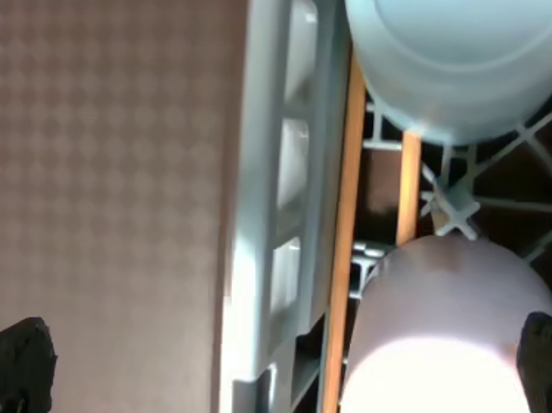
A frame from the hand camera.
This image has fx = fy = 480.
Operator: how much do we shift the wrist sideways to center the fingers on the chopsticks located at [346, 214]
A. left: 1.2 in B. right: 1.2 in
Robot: B
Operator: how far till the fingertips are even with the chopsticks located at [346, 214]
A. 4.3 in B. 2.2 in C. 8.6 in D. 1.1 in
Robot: A
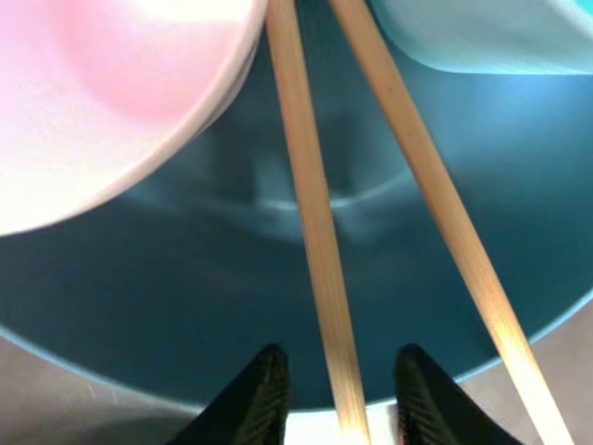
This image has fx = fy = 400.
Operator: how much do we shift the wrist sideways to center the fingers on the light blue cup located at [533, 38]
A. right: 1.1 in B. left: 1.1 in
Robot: A
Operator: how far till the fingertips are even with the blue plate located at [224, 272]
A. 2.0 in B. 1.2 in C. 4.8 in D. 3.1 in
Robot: B
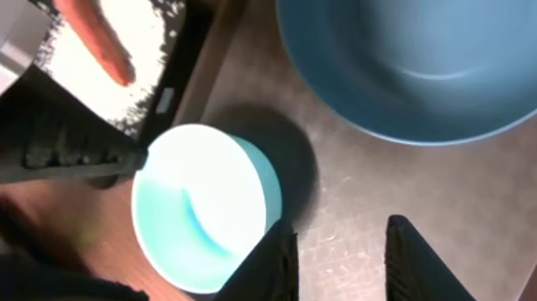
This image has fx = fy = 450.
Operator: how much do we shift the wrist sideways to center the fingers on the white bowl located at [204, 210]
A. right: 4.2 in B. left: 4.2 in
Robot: B
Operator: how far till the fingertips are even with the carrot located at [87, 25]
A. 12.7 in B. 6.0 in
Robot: A
